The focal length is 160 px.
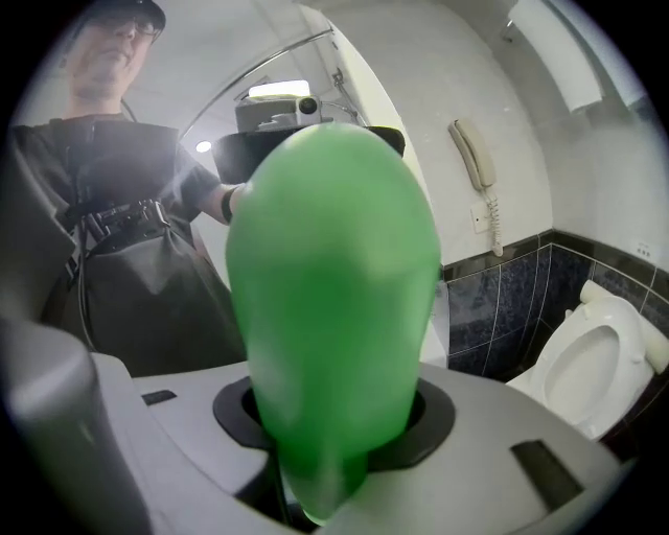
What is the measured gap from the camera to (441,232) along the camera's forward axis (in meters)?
0.440

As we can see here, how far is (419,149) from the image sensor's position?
1.196 feet

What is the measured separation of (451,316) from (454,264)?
0.215 metres

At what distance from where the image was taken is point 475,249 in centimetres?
42.5

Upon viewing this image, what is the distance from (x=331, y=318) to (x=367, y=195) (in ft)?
0.123

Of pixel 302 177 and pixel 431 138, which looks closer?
pixel 302 177

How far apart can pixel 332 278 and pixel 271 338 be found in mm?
30

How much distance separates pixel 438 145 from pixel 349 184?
552 millimetres

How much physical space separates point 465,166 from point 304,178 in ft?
1.911

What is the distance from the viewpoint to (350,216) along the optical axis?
0.043 m

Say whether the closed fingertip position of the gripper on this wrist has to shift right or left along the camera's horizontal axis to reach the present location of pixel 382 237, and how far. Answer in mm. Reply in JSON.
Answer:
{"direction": "right", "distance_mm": 21}

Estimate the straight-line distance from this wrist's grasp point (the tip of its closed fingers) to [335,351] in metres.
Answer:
0.070

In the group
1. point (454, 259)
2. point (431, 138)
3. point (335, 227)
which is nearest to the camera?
point (335, 227)

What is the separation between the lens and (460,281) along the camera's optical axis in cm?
47.6

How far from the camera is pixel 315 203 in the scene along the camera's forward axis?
0.143 ft

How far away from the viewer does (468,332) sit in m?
0.539

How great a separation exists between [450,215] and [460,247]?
0.364 ft

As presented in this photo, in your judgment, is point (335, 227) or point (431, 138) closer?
point (335, 227)

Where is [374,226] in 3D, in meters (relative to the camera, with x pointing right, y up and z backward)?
(0.011, 0.013, -0.044)

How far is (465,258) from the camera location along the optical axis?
44.7cm

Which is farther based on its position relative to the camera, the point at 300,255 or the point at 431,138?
the point at 431,138

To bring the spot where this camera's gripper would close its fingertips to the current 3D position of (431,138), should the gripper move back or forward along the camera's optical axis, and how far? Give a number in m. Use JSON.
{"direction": "forward", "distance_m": 0.236}

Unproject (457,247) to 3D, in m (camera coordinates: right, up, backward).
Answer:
(0.399, 0.080, -0.442)

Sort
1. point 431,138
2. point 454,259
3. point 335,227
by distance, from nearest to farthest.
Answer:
point 335,227
point 431,138
point 454,259

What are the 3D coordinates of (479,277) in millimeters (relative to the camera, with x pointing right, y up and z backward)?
(520, -22, -456)

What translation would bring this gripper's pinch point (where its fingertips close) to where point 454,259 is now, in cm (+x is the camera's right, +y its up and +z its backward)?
(40.5, 9.3, -35.2)

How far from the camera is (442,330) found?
636 mm
